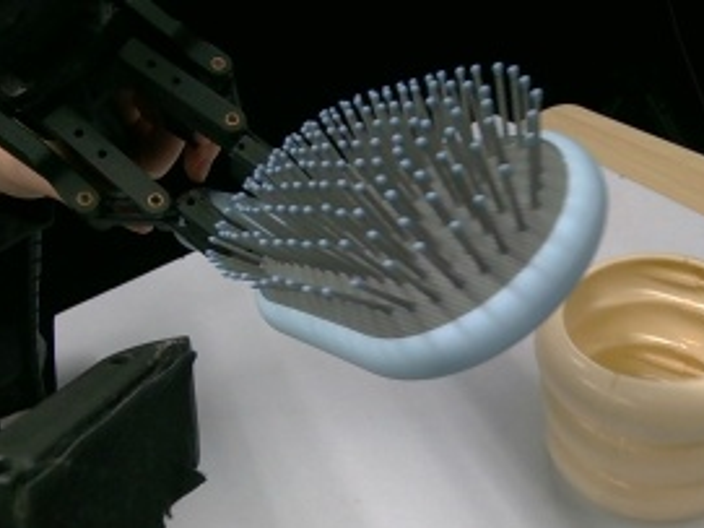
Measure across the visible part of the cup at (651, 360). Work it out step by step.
Actual size ≈ 12.5 cm
Edge pixels: (615, 509), (678, 255)
Size in the image = √((678 − 615)² + (509 − 255)²) = 262 px
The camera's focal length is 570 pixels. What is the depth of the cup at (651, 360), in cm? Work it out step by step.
Distance from the camera = focal length × actual size ÷ size in the image = 570 × 12.5 ÷ 262 = 27.2 cm
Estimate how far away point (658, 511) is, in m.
0.263
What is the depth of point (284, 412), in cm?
38.5
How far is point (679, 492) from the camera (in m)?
0.254
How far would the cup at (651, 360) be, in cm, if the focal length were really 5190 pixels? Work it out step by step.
Distance from the camera = focal length × actual size ÷ size in the image = 5190 × 12.5 ÷ 262 = 247.6 cm
